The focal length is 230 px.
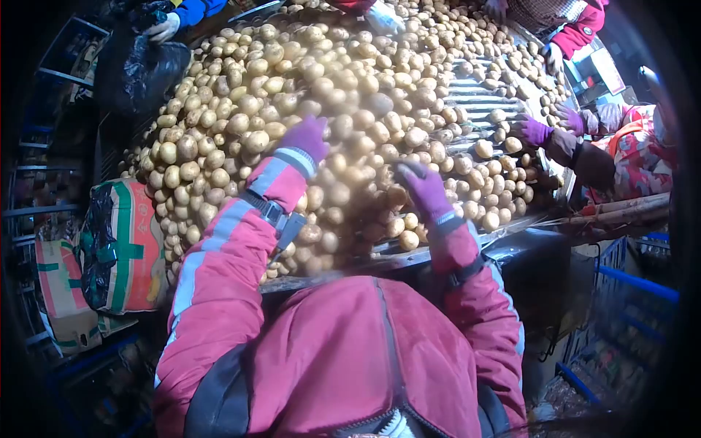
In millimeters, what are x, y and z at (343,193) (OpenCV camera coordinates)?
(-4, -63, 496)

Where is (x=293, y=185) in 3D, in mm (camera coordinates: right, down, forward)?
(-85, -60, 362)

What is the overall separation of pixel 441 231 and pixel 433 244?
2.9 centimetres

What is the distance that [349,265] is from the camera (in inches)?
21.35

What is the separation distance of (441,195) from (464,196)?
20.3 cm

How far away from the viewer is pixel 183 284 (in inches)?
8.33

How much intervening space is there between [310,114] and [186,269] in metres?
0.38

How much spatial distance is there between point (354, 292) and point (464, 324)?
0.609 ft

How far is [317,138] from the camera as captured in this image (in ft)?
1.40

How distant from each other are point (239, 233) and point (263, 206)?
0.06m

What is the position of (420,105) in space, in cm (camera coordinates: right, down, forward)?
(19.9, -30.6, 50.8)

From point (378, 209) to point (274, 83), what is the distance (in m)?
0.41

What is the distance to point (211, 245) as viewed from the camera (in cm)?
26.9

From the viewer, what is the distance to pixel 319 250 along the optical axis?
1.738ft

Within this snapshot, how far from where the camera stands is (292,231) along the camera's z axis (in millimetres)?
373

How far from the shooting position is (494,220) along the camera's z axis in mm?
485

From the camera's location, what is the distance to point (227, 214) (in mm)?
297

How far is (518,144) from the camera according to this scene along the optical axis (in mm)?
497
